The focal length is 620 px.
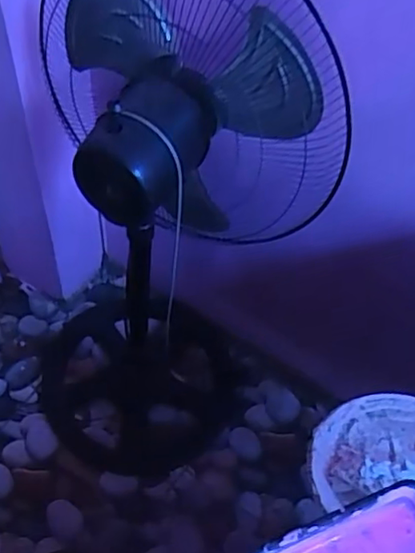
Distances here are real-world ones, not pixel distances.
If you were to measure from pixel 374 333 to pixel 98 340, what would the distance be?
64.2cm

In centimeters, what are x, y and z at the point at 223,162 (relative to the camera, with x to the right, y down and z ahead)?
(1.6, -15.7, 91.3)

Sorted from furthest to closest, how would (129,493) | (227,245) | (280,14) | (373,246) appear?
(129,493)
(373,246)
(227,245)
(280,14)

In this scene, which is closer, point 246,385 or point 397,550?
point 397,550

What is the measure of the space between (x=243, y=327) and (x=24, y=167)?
66.0 cm

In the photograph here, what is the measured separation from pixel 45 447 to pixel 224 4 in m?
1.031

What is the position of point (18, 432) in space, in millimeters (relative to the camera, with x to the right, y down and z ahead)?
(-451, 370, 1390)

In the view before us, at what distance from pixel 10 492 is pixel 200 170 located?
2.740ft

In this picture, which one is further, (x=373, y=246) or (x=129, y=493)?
(x=129, y=493)

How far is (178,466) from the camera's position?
1.375 meters

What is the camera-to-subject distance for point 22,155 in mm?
1486

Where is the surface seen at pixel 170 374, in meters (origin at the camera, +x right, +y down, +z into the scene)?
(-0.094, 0.241, 1.484)

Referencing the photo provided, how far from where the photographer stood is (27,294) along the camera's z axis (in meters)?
1.604

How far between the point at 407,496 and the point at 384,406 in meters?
0.173

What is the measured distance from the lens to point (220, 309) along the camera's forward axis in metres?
1.489

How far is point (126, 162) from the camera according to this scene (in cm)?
80.3

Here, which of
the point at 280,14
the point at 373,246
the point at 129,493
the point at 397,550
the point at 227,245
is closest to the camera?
the point at 397,550

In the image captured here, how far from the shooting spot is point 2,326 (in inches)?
61.02

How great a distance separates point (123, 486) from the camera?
1.345 metres

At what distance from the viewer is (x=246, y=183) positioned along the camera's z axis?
3.020 ft

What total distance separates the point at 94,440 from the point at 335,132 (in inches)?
35.63

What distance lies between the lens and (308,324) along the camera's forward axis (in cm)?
138.1

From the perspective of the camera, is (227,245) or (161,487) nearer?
(227,245)
